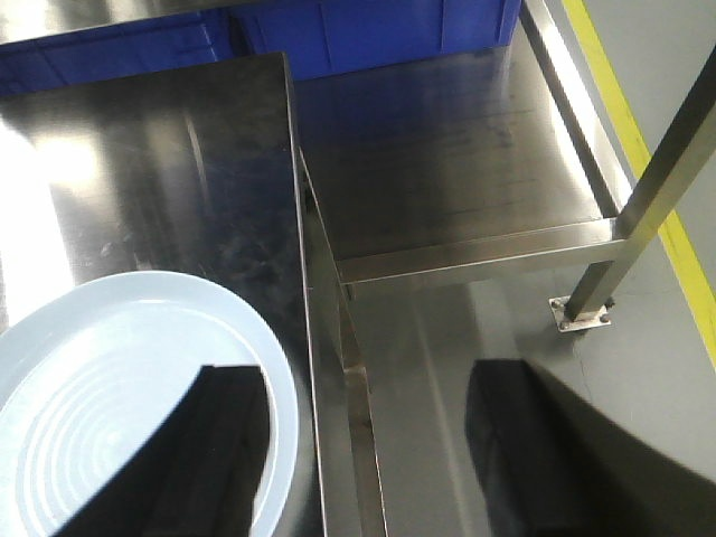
### Which sits further from the lens, the surface at (274, 218) or the surface at (376, 348)?
the surface at (376, 348)

### Which sits further from the lens, the post at (660, 189) or the surface at (636, 465)?
the post at (660, 189)

### Which sits further from the lens, the surface at (159, 326) or the surface at (434, 440)?
the surface at (434, 440)

